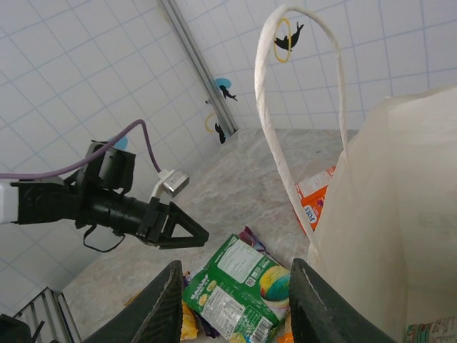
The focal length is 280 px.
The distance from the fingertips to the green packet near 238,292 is 33.5 cm.
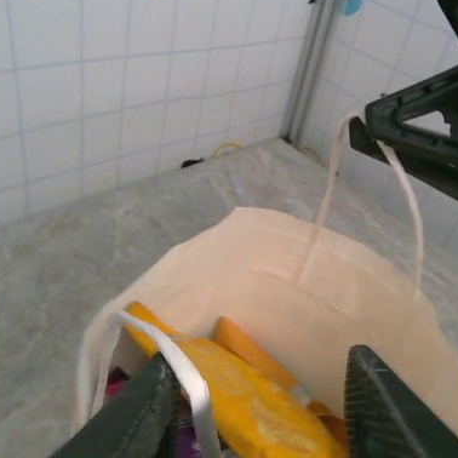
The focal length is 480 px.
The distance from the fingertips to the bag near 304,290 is 23.7 cm.
